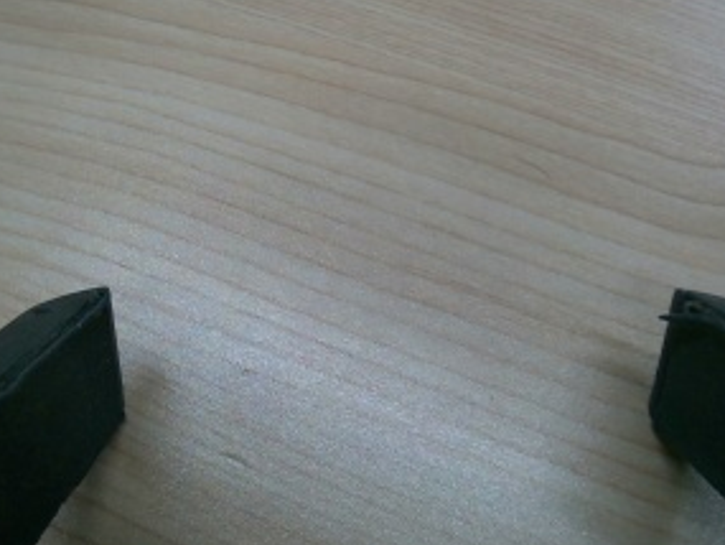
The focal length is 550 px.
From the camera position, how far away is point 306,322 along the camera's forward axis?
10.3cm

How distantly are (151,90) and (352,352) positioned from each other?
79mm

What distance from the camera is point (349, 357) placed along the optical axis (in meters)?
0.100

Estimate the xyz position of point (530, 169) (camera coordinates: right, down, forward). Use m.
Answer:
(0.036, -0.022, 0.120)

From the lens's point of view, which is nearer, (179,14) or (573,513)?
(573,513)

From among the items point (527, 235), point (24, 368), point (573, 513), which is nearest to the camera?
point (24, 368)

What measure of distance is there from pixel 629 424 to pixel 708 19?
110 mm

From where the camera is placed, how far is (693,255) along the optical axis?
112mm

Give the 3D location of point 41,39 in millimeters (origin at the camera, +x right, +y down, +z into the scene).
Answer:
(-80, -58, 134)

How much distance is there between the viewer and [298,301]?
0.105m

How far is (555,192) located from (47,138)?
0.368 feet

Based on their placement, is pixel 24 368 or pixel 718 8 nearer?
pixel 24 368

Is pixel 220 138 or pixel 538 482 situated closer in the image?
pixel 538 482

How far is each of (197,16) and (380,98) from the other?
54mm

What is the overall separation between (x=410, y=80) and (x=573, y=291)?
0.062m

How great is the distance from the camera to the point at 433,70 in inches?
5.23

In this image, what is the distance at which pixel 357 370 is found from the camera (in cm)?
9.9

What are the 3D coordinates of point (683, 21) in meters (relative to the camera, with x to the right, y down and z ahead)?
(0.081, -0.064, 0.143)

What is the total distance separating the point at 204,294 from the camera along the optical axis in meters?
0.105

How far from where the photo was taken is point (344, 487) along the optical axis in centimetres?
9.0

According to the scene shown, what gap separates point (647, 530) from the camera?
0.294 ft

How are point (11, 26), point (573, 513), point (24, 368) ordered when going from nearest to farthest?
point (24, 368), point (573, 513), point (11, 26)
